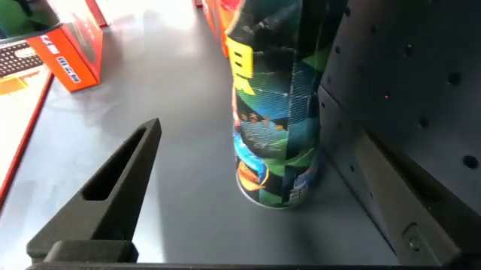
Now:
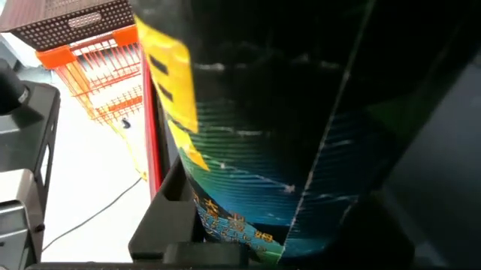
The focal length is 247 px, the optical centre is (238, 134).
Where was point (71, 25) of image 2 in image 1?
[17, 55]
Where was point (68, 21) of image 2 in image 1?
[14, 51]
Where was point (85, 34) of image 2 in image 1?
[35, 63]
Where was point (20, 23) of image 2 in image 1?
out of view
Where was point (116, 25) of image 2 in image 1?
hidden
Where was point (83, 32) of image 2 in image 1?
[32, 62]
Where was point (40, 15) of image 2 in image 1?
out of view
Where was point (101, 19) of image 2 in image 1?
hidden
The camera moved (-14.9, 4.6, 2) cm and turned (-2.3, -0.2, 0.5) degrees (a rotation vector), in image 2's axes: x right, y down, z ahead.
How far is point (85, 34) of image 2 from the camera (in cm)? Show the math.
Same point in image 1: (35, 63)
Lens distortion: small
With the camera's turn undone = (35, 63) rotated by (2.3, 0.2, -0.5) degrees = (33, 54)
Shift in x = 33 - 85 = -52 px
Pixels from centre = 33 - 238 = -205 px
Depth = (focal length * move right - pixels from centre * move ahead) / shift = (247 * (-14.9) - (-205) * 2) / (-52) = (-3680.3 - (-410)) / (-52) = -3270.3 / (-52) = 62.9 cm
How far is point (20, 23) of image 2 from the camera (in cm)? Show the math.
Same point in image 1: out of view, so can't triangulate
Depth by eye ≈ 57.1 cm
